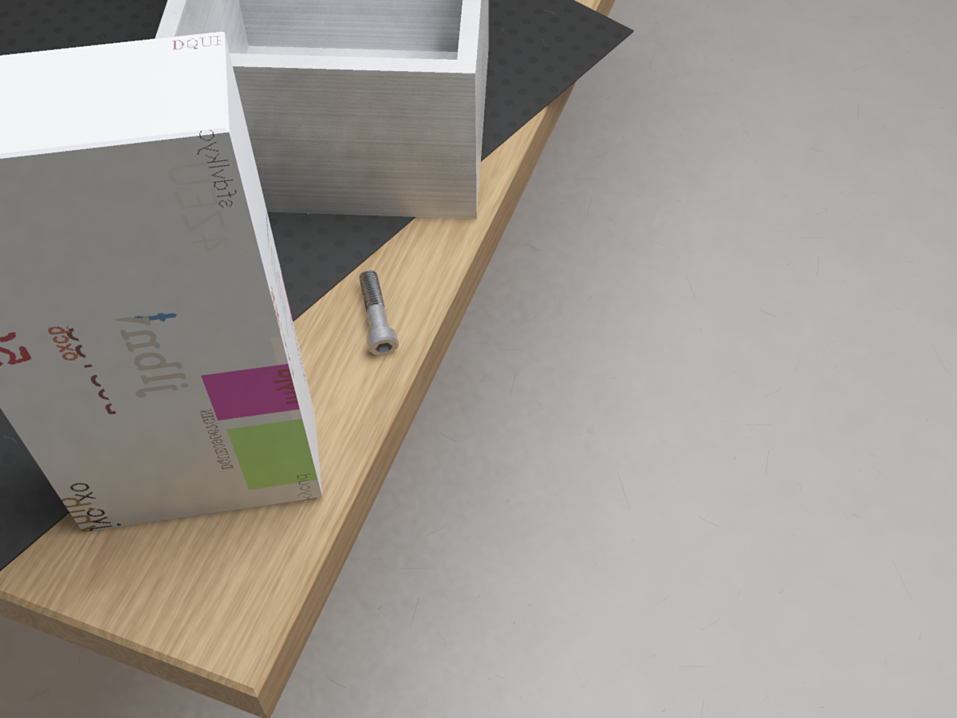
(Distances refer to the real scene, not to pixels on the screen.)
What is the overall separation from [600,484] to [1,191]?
897 mm

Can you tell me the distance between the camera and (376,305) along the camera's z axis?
0.452m

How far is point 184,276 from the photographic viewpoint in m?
0.300

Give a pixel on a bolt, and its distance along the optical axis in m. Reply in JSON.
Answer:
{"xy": [377, 317], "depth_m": 0.449}

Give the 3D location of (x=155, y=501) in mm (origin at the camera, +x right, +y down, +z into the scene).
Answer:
(-115, 51, 394)

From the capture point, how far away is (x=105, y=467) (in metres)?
0.371

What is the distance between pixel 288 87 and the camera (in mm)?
434

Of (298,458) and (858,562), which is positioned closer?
(298,458)

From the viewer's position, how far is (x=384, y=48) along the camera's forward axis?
0.552 metres

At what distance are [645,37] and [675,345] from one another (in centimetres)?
51.8

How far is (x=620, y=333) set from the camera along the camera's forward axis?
4.012 ft

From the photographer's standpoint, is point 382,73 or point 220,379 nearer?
point 220,379

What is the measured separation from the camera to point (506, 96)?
537mm

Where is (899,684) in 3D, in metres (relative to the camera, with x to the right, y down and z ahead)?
(0.379, 0.292, 0.997)

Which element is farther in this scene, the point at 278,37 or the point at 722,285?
the point at 722,285

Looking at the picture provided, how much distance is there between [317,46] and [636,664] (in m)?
0.667

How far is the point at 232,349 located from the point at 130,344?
0.095 ft

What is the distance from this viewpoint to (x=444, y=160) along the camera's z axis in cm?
46.3
